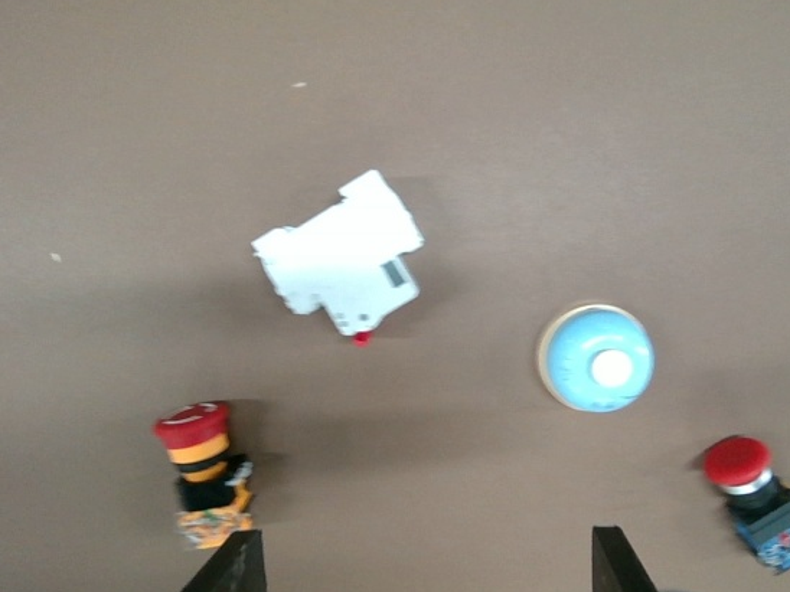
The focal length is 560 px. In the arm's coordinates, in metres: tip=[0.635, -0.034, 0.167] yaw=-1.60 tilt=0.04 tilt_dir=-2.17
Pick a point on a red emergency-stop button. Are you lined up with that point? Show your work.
Red emergency-stop button: at (202, 470)
Spot straight below the gripper: (433, 396)
Offset right in the picture ≈ -0.127 m
Offset up in the picture ≈ -0.033 m
Picture right, in the arm's axes = (cos(yaw), sin(yaw)) = (cos(-1.60), sin(-1.60)) = (-0.029, -1.000)
Picture up, in the arm's axes = (-sin(yaw), cos(yaw)) = (1.000, -0.029)
Move = offset right × picture right + offset up × picture up = -0.127 × (-0.029, -1.000) + (-0.033) × (1.000, -0.029) = (-0.029, 0.128) m
Target = tip + move = (0.635, -0.034) + (-0.029, 0.128) = (0.606, 0.094) m
Length of the move = √((-0.029)² + 0.128²) = 0.131 m
Lined up (within 0.02 m)? 0.131 ≥ 0.02, so no
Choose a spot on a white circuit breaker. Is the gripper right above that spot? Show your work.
White circuit breaker: at (342, 258)
Spot straight below the gripper: (433, 396)
Offset right in the picture ≈ -0.044 m
Offset up in the picture ≈ 0.082 m
Picture right, in the arm's axes = (cos(yaw), sin(yaw)) = (cos(-1.60), sin(-1.60)) = (-0.029, -1.000)
Picture up, in the arm's axes = (-sin(yaw), cos(yaw)) = (1.000, -0.029)
Move = offset right × picture right + offset up × picture up = -0.044 × (-0.029, -1.000) + 0.082 × (1.000, -0.029) = (0.083, 0.042) m
Target = tip + move = (0.635, -0.034) + (0.083, 0.042) = (0.718, 0.008) m
Length of the move = √(0.083² + 0.042²) = 0.093 m
Lined up (within 0.02 m)? 0.093 ≥ 0.02, so no
